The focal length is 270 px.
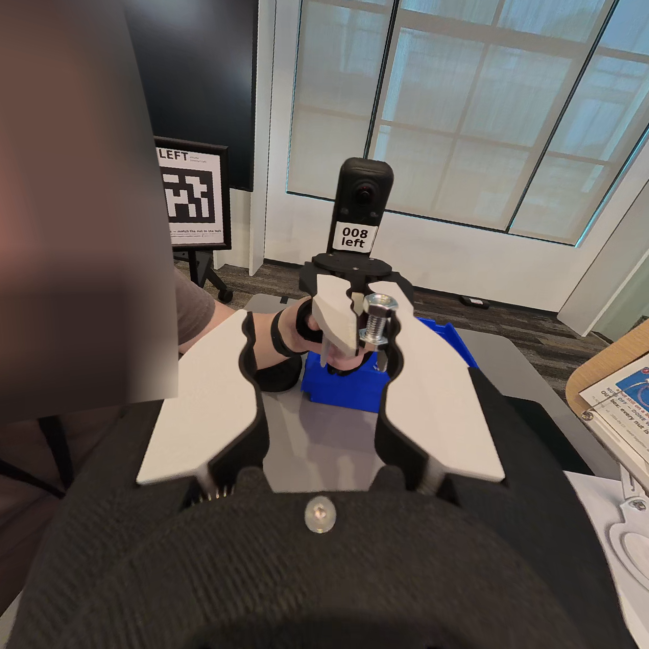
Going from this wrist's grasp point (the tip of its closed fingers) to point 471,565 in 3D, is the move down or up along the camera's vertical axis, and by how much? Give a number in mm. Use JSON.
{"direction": "down", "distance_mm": 45}

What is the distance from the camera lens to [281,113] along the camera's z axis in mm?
2376

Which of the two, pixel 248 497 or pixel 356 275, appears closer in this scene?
pixel 248 497

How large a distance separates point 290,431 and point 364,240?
0.309m

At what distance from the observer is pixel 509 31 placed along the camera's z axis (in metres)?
2.073

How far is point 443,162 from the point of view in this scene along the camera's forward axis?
2.528 m

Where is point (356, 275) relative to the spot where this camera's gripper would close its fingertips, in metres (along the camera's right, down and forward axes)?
(0.028, -0.036, 0.089)

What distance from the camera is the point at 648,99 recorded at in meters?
2.183

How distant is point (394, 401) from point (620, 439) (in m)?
0.411

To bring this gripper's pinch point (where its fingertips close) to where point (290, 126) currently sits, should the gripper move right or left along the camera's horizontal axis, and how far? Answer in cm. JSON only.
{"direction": "left", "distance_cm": 29.7}

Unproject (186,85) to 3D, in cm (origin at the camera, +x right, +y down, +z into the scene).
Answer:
(-58.1, -101.1, 114.9)

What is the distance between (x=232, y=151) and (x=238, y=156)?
33 millimetres

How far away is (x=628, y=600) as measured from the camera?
301 millimetres

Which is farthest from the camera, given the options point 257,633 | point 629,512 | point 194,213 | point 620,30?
point 620,30

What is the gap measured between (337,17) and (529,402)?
9.838 ft

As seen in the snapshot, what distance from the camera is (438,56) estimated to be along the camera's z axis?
7.142ft

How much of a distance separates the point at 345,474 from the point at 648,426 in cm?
35.2

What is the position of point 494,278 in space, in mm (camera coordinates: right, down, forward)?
(1834, -498, 2940)

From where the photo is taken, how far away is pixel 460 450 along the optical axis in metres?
0.065

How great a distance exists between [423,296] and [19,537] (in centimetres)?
306.9

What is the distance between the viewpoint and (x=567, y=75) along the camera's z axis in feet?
7.100

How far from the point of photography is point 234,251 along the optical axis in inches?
110.55

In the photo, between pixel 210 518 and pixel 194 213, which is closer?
pixel 210 518

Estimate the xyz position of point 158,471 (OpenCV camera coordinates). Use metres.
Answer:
(-0.037, 0.033, 0.061)

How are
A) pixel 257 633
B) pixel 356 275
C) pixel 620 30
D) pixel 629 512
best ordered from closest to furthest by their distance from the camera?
pixel 257 633, pixel 356 275, pixel 629 512, pixel 620 30

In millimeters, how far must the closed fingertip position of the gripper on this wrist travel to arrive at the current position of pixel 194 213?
882

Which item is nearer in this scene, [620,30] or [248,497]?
[248,497]
